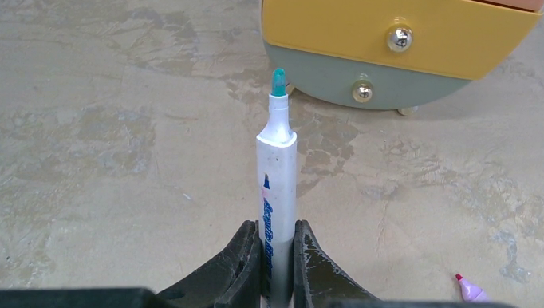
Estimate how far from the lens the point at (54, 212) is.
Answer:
Estimated at 31.6 centimeters.
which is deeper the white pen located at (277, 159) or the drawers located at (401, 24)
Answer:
I'd go with the drawers.
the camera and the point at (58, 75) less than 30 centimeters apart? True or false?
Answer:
false
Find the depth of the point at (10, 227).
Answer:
I'd estimate 30.6 centimeters.
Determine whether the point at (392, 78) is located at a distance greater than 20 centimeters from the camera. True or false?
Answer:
true
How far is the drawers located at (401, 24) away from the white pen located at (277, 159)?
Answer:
About 23.3 centimeters.
